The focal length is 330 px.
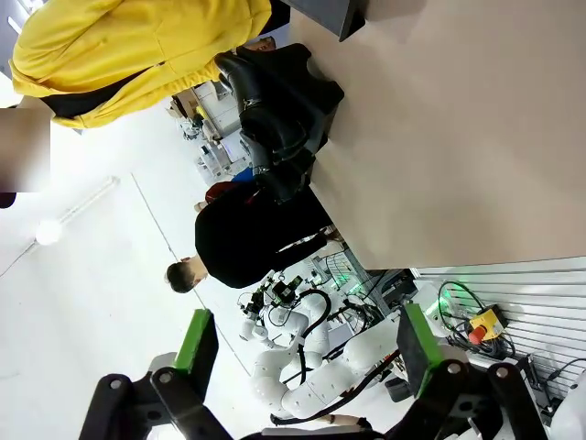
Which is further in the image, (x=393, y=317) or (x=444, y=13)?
(x=393, y=317)

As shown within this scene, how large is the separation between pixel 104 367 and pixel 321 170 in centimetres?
576.4

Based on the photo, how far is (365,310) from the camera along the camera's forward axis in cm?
238.9

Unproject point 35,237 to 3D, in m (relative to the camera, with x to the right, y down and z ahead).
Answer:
(-4.715, 0.218, 4.748)

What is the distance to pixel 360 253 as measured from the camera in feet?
3.823

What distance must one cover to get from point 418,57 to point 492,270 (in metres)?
0.565

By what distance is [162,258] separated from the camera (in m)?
5.477

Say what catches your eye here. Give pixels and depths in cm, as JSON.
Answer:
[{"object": "near-black shoes", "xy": [260, 101], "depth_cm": 62.7}]

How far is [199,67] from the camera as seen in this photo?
0.752 meters

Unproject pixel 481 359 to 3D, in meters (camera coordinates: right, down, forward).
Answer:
(0.595, 0.426, 0.882)

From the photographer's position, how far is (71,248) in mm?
4978

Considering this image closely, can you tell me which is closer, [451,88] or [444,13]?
[444,13]

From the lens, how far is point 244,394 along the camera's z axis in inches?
222.85

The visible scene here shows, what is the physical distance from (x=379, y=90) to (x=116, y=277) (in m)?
5.786

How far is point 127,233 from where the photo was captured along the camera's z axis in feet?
17.530

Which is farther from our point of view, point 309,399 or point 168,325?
point 168,325

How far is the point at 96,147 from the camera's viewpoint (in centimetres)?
452.5

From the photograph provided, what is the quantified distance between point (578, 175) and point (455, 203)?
0.241 metres
